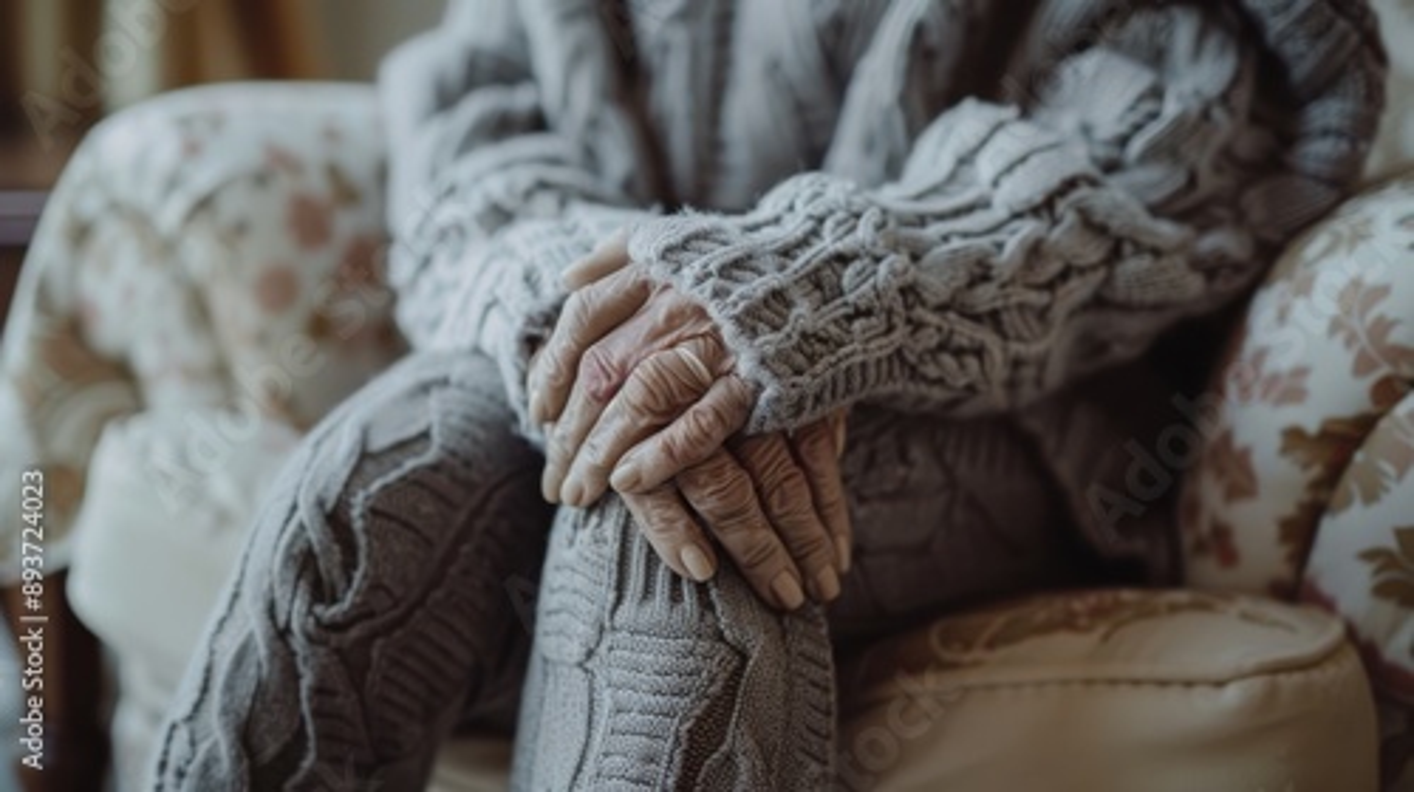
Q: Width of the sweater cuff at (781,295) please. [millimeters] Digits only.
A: 105
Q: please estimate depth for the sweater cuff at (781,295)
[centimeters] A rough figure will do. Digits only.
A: 92
